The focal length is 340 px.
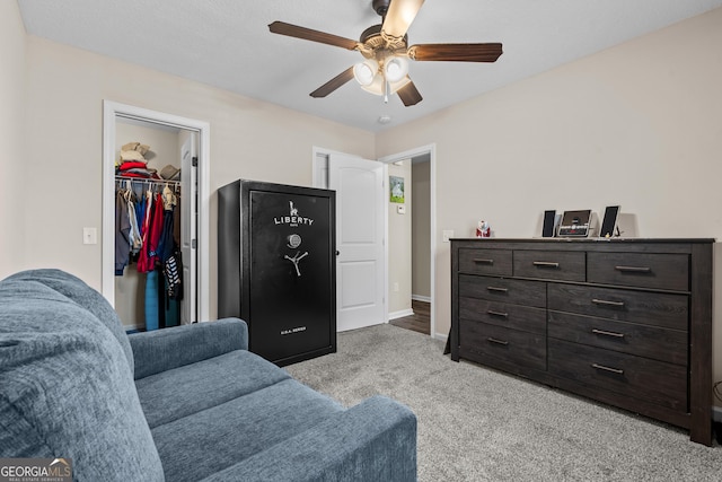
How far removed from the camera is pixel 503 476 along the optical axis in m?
1.55

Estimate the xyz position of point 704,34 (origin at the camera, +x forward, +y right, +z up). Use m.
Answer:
(2.15, 2.18, 1.31)

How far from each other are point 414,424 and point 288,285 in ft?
7.38

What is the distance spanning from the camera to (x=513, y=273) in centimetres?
263

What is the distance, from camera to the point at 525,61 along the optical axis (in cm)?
272

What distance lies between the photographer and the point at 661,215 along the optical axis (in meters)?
2.28

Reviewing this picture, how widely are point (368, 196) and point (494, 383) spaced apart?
8.28ft

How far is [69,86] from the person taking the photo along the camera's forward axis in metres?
2.51

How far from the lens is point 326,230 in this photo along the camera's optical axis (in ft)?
10.8

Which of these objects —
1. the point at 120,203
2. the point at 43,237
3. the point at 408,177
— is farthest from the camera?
the point at 408,177

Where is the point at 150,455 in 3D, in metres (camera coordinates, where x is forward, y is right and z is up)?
(0.60, -0.37, -0.38)

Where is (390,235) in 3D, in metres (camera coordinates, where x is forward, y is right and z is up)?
(4.71, 0.42, 0.08)

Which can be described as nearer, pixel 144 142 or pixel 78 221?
pixel 78 221

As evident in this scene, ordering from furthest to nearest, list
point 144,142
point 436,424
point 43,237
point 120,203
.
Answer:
point 144,142 > point 120,203 > point 43,237 > point 436,424

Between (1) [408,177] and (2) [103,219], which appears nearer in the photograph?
(2) [103,219]

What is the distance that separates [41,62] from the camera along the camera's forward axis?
2406 millimetres

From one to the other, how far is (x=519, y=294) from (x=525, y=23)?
74.3 inches

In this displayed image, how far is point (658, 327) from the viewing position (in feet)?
6.45

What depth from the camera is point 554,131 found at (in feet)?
9.29

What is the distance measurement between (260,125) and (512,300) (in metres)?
2.91

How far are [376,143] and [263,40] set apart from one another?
7.57ft

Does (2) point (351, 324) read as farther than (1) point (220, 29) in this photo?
Yes

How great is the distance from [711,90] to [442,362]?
264 centimetres
